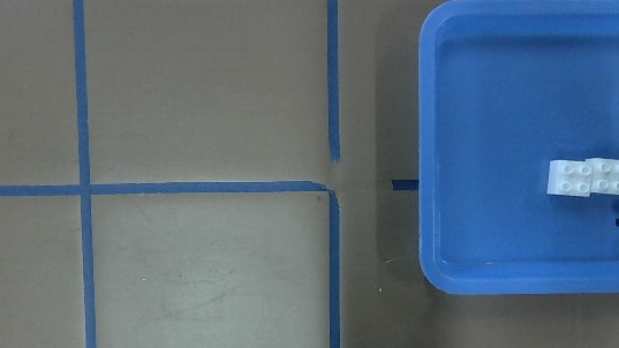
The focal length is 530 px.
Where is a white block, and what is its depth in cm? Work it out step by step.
Location: (568, 179)
Opposite edges: (568, 195), (571, 161)
Span in the image = √((571 - 568)² + (195 - 161)²) = 34 px
True span ≈ 3.2 cm
Distance = focal length × true span / span in the image = 530 × 3.2 / 34 = 49.9 cm
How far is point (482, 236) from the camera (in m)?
0.517
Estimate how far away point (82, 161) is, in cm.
51.1
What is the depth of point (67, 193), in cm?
51.3
